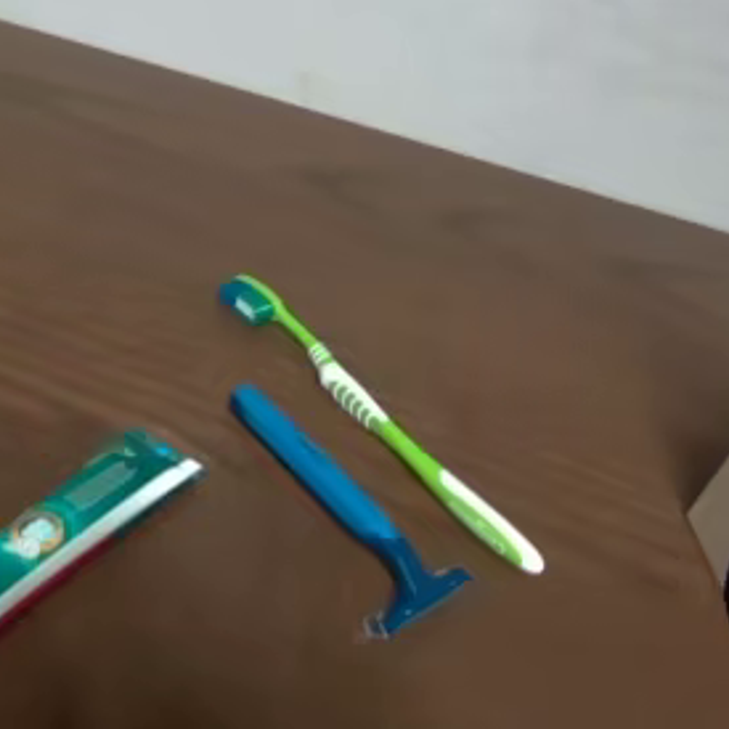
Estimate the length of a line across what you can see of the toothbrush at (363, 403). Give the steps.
Actual span ≈ 18.1 cm
Edges: (230, 281), (542, 568)
Span in the image = √((542 − 230)² + (568 − 281)²) = 424 px
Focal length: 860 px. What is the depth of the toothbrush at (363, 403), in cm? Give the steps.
Depth = focal length × actual span / span in the image = 860 × 18.1 / 424 = 36.7 cm
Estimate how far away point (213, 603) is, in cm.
27.4
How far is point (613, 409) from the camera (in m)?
0.411
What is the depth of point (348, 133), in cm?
60.3
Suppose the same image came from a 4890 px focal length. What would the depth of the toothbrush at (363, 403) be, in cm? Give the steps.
Depth = focal length × actual span / span in the image = 4890 × 18.1 / 424 = 208.7 cm
